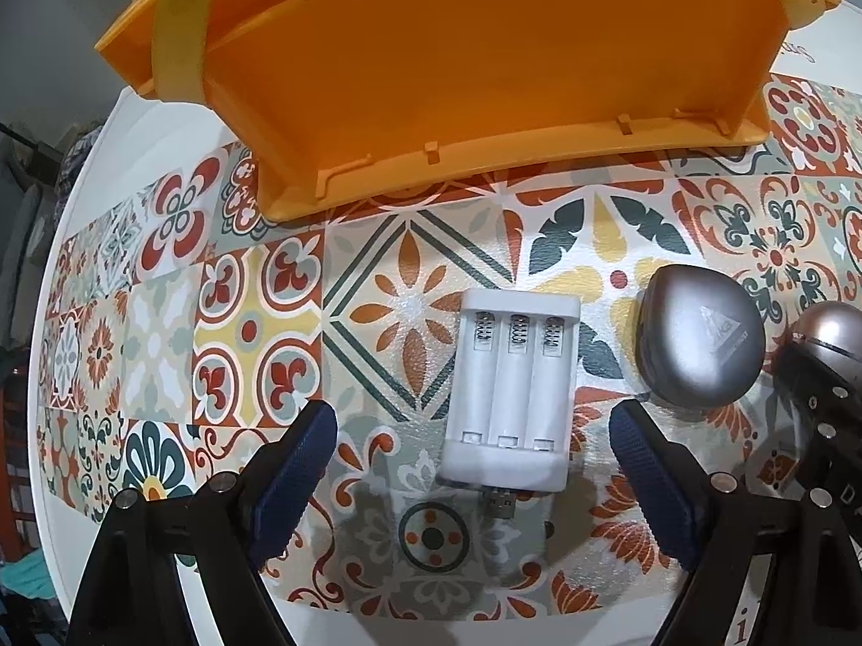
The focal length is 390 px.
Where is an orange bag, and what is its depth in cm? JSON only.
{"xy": [477, 32], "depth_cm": 10.8}
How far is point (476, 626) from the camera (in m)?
0.121
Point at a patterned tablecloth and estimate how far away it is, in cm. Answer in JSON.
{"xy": [414, 264], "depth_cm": 17.5}
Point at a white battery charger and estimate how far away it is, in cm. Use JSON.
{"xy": [509, 394], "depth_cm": 14.5}
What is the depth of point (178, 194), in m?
0.225
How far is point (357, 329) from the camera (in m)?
0.169
